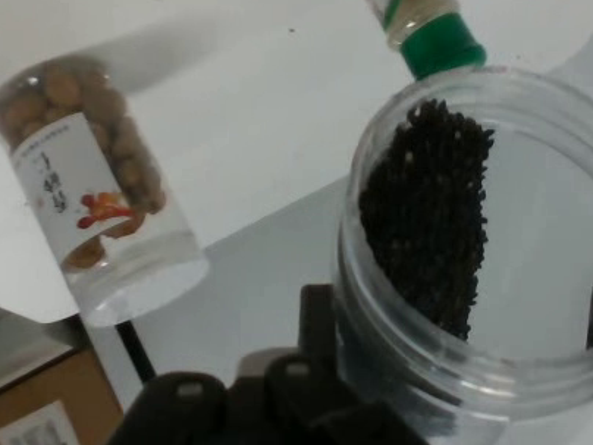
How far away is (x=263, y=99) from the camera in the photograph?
0.597m

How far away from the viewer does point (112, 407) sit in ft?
4.251

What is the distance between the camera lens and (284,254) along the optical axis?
3.763 feet

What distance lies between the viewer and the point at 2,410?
1.307 meters

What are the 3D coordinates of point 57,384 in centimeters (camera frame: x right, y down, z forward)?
(-34.4, 23.4, 130.9)

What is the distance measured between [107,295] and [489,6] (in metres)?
0.382

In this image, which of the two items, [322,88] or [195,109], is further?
[322,88]

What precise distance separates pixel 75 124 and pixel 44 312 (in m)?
0.420

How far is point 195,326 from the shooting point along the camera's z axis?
46.09 inches

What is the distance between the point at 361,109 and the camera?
0.714 m

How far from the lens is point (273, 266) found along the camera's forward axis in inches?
45.26

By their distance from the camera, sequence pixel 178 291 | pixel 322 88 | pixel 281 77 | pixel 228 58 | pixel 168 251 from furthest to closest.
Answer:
1. pixel 322 88
2. pixel 281 77
3. pixel 228 58
4. pixel 178 291
5. pixel 168 251

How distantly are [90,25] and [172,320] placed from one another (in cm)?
79.4

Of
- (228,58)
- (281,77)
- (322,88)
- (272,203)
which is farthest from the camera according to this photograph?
(272,203)

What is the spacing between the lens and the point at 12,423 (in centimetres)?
130.3

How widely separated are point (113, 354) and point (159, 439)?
1072 millimetres

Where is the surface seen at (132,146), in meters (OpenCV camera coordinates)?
(-0.079, -0.037, 0.434)

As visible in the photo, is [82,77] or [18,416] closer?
[82,77]

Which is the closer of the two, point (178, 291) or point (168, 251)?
point (168, 251)

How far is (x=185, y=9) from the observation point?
0.445m

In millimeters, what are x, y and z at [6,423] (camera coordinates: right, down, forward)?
(-414, 288, 1304)

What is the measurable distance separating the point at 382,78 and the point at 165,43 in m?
0.245
